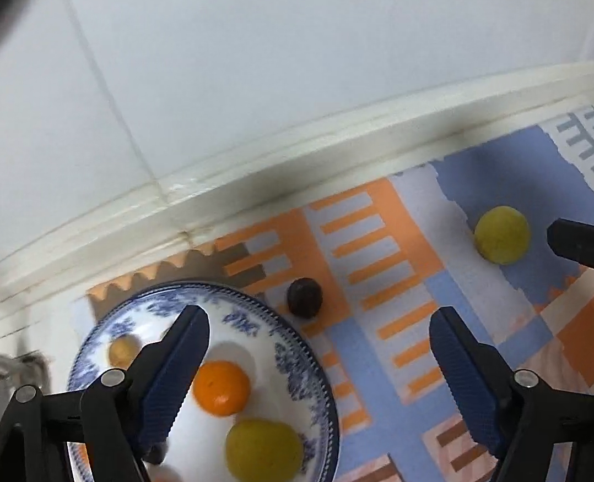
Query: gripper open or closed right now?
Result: It's open, with a wide gap between the fingers.
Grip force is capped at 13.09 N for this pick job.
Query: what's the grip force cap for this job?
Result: The grip force cap is 13.09 N.
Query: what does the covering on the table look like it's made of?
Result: Printed fabric or vinyl
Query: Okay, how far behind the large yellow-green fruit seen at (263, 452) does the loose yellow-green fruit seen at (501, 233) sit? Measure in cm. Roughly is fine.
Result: 6 cm
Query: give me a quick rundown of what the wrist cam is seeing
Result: A patterned plate holding several round, fruit-like items sits on a colorful cloth next to a pale wall. A small dark round item and a yellow-green one are lying on the cloth off the plate. Black gripper fingers come in from the bottom of the frame.
